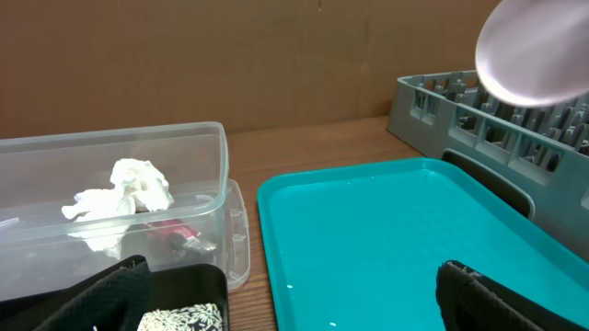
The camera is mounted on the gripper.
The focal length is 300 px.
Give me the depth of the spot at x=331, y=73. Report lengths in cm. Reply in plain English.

It's about 60.2 cm away.

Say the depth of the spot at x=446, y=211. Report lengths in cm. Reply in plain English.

38.0 cm or so.

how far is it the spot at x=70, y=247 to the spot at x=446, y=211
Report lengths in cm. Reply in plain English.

My estimate is 39.5 cm.

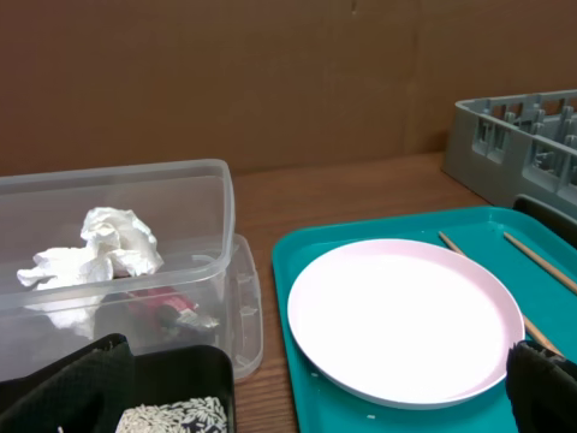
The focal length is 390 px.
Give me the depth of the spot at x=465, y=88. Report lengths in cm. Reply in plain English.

It's about 61.3 cm away.

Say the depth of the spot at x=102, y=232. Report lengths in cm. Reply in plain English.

32.0 cm or so.

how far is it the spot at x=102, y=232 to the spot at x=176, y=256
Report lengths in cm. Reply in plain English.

My estimate is 10.7 cm.

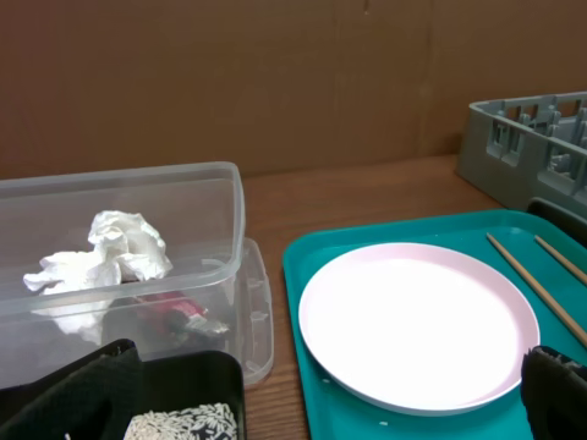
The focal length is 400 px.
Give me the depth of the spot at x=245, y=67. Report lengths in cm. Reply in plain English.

It's about 54.6 cm away.

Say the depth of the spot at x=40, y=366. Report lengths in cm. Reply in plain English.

25.4 cm or so.

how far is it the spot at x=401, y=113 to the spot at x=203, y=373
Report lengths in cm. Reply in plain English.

My estimate is 49.2 cm.

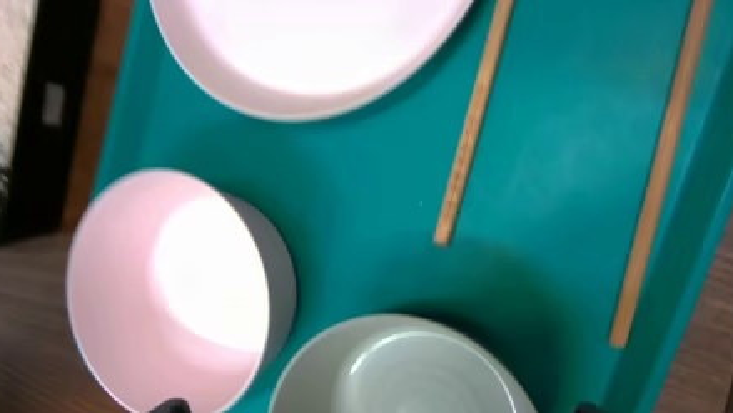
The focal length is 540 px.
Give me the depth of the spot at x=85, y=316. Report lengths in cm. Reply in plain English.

It's about 27.6 cm away.

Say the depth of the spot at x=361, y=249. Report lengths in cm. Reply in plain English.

26.7 cm or so.

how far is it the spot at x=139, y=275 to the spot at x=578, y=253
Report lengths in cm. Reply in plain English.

My estimate is 23.0 cm.

